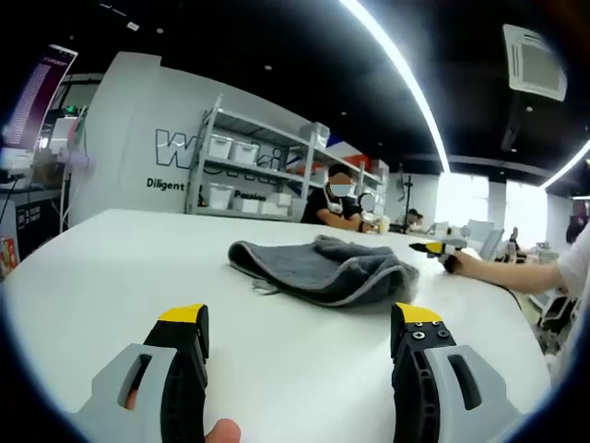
the depth at the point at (427, 164)? I need it in meters. Reply in plain English.
The point at (427, 164) sits 5.0 m from the camera.
Which sits in front relative to the camera, the point at (255, 118) or the point at (449, 149)? Reply in plain English.
In the comparison between the point at (255, 118) and the point at (449, 149), the closer to the camera is the point at (255, 118).
Give the range difference of the point at (420, 152) relative to the point at (162, 226). I need it in meters. Reply in plain English.
The extra depth of the point at (420, 152) over the point at (162, 226) is 3.9 m.
Is distance camera to the point at (293, 295) smaller than 0.5 m? (yes/no)
yes
Tell me if the point at (371, 293) is nearer to the camera than 0.5 m. (yes/no)
yes
How much distance lies between the point at (420, 152) and the point at (162, 226), point to point? I need it in meters. Reply in plain English.
distance from the point at (420, 152) to the point at (162, 226) is roughly 5.8 m
